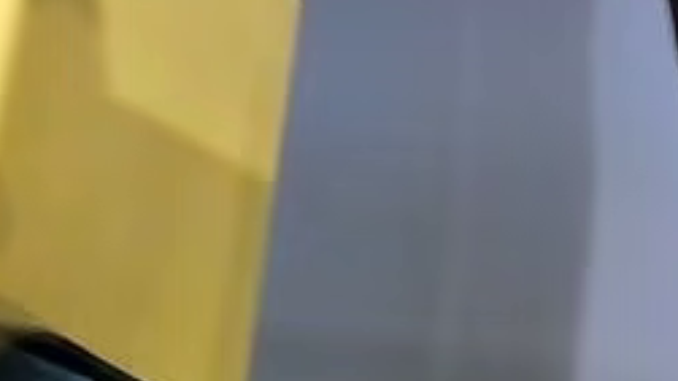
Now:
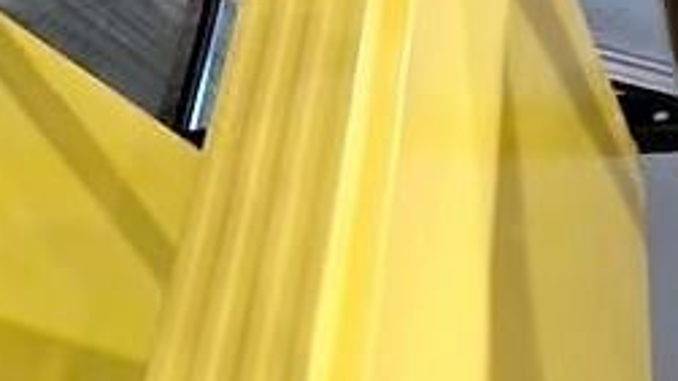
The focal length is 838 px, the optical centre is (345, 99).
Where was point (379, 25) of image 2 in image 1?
out of view
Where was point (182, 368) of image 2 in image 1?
out of view
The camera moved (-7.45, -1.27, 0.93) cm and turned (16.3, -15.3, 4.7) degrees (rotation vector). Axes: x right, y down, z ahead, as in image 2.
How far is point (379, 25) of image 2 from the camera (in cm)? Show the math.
Same point in image 1: out of view, so can't triangulate
Depth ≈ 21.4 cm
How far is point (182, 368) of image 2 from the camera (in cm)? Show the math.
Same point in image 1: out of view, so can't triangulate
Depth ≈ 18.1 cm
